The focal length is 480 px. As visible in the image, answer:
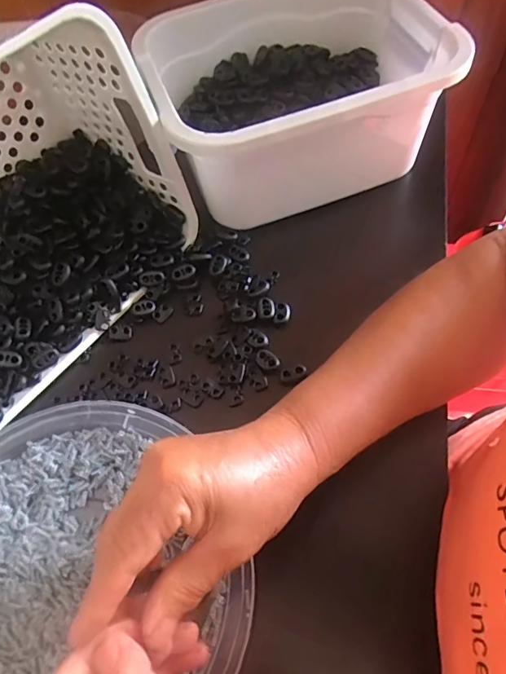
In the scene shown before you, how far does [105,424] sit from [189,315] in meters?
0.115

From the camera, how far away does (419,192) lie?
0.467m

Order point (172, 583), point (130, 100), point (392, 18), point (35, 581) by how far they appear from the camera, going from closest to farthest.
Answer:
point (172, 583), point (35, 581), point (130, 100), point (392, 18)

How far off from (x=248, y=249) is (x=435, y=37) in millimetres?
241

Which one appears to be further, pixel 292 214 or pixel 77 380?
pixel 292 214

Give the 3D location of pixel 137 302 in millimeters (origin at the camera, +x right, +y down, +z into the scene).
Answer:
(-101, -30, 415)

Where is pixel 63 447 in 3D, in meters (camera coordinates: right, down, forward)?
(-0.143, 0.083, 0.363)

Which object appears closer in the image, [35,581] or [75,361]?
[35,581]

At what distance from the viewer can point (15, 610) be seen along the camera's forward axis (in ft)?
1.002

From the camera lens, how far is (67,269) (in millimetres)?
398

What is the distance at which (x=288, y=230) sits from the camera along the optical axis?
0.447m

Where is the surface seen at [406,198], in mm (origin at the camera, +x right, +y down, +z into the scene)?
(151, -136, 464)

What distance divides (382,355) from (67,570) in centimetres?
24.9

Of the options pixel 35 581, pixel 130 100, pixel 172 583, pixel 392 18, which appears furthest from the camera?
pixel 392 18

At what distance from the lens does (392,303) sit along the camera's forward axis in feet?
1.107

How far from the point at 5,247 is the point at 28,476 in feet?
0.600

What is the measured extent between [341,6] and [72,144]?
0.961 ft

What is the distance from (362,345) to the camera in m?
0.316

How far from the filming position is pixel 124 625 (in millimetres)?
228

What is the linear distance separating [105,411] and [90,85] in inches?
9.94

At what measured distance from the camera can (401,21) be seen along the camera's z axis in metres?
0.442

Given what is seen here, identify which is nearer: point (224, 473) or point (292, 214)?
point (224, 473)

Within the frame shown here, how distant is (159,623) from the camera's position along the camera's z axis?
0.228 meters
